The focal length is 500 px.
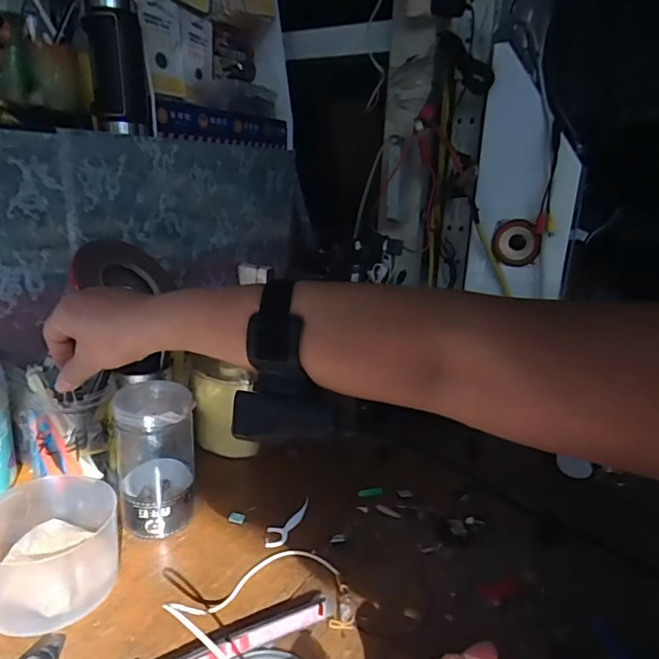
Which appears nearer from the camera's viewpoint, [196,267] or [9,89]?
[9,89]

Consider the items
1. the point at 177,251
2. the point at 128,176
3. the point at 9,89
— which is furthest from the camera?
the point at 177,251

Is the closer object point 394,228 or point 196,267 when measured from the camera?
point 196,267

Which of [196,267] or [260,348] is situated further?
[196,267]

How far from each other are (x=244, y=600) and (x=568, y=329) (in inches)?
11.89

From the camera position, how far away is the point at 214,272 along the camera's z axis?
2.574 feet

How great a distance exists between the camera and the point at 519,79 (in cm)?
74.4

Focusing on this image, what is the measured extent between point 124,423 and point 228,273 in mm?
446

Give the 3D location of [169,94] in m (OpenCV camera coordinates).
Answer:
(-0.234, -0.343, 0.723)

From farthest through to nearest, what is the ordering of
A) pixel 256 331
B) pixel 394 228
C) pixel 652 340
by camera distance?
pixel 394 228 > pixel 256 331 > pixel 652 340

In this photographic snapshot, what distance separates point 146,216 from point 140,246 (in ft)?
0.137

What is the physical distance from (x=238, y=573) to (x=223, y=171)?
0.587m

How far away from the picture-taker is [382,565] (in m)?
0.410

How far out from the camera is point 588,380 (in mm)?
240

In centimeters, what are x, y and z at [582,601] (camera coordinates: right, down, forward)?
(19.3, 20.7, 37.8)

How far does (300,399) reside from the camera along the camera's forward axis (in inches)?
13.02

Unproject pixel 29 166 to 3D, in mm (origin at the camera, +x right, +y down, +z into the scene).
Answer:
(-318, -173, 527)

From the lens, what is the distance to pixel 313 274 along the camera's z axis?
0.875m

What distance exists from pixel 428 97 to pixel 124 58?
1.499ft

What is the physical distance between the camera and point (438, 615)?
1.211 ft

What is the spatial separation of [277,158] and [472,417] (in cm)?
71.3

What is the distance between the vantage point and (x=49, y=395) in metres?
0.411

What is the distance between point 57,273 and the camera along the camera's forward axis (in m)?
0.572
